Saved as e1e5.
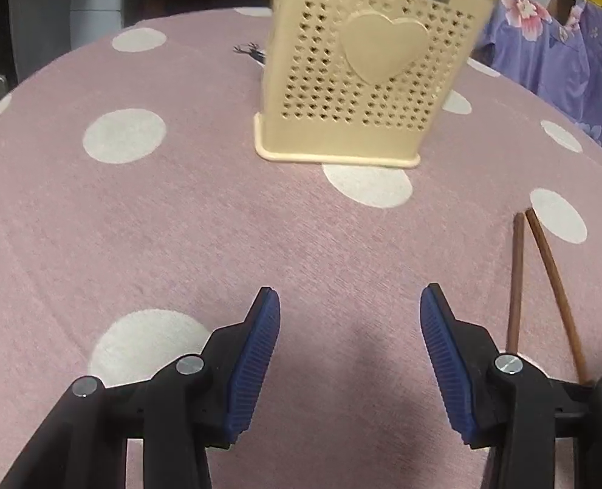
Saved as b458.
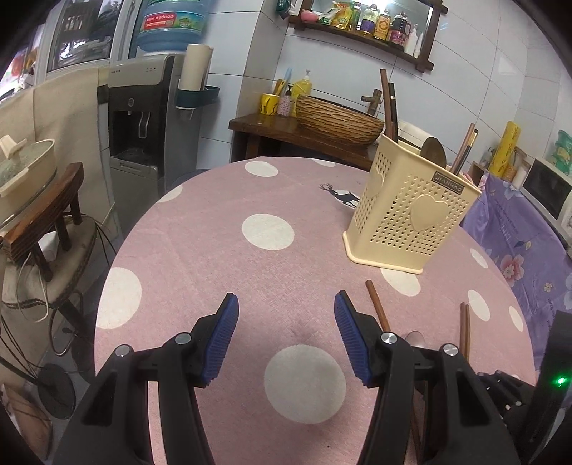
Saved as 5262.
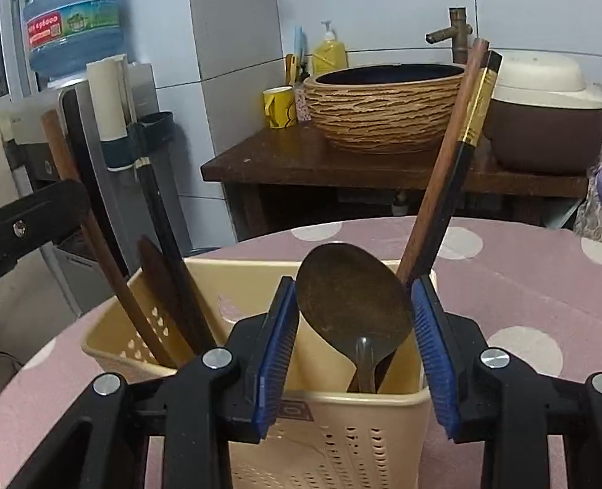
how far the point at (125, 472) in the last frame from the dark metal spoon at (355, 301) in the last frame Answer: Approx. 89 mm.
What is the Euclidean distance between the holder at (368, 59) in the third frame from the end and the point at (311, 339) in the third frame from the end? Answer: Approx. 164 mm.
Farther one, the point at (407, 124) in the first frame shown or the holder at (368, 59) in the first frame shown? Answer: The point at (407, 124) in the first frame shown.
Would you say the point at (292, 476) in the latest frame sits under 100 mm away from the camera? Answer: No.
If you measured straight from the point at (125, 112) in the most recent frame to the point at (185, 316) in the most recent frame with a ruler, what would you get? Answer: Approx. 651 mm.
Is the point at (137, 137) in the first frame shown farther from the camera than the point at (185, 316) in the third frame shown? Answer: Yes.
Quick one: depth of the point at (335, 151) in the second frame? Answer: Approx. 711 mm.
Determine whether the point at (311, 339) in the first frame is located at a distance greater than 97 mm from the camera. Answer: Yes.
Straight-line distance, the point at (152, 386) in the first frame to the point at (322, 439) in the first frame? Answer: Approx. 102 mm.
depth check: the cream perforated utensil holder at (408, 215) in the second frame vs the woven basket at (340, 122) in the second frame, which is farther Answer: The woven basket.
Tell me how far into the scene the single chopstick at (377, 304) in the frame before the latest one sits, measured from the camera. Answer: Approx. 220 mm.
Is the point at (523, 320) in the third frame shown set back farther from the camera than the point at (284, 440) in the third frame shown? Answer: Yes.
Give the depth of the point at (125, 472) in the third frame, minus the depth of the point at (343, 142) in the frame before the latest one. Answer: -686 mm.
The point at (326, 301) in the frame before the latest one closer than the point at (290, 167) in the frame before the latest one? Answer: Yes.
